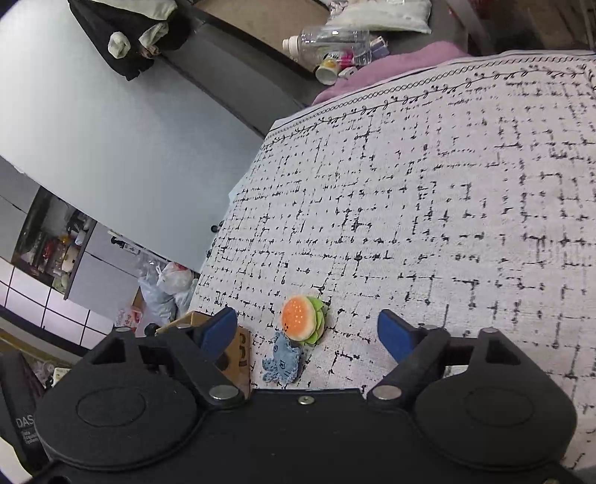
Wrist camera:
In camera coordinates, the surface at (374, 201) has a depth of 32.4 centimeters.
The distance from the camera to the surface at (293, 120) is 58.5 centimeters.
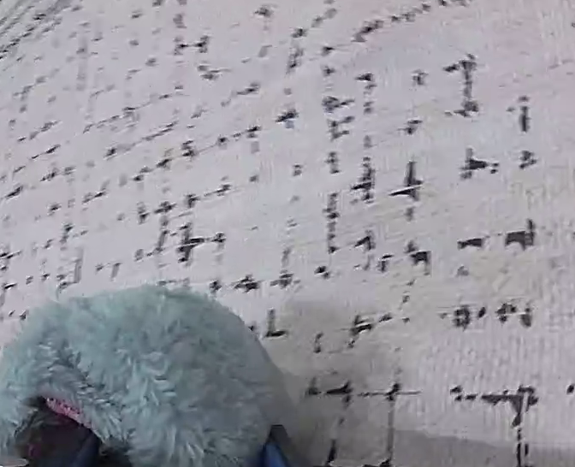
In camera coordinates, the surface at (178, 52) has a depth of 31.4 centimeters.
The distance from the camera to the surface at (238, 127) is 26.7 centimeters.
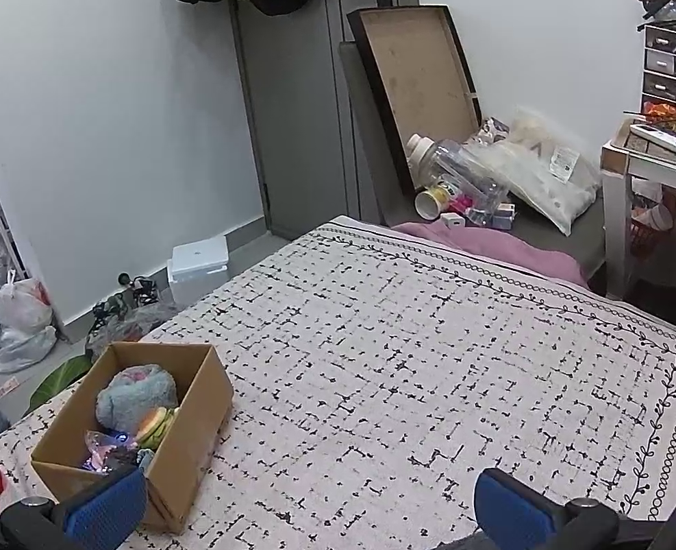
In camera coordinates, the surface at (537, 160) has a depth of 107.8 centimeters.
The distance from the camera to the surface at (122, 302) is 152.1 centimeters.
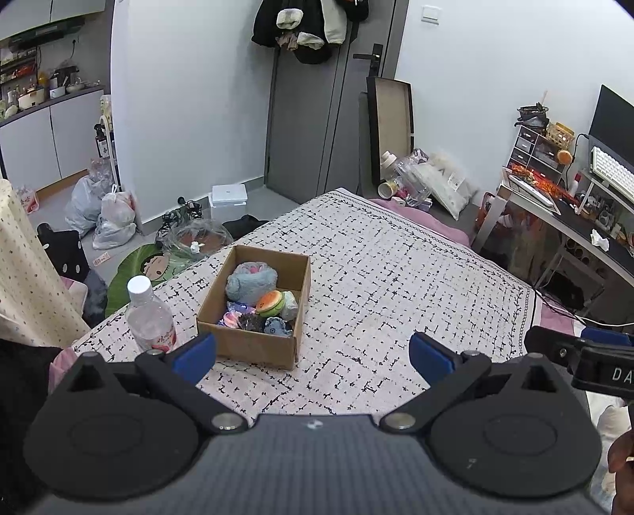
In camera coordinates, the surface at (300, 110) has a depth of 152.2 centimeters.
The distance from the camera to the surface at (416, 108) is 113.7 centimeters.
